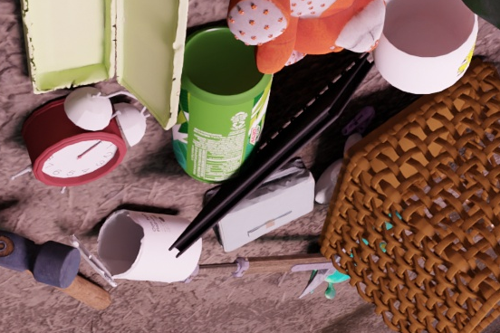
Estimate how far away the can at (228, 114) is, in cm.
74.1
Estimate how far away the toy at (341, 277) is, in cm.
125.3
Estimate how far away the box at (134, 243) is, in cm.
91.2
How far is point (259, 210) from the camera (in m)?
0.97
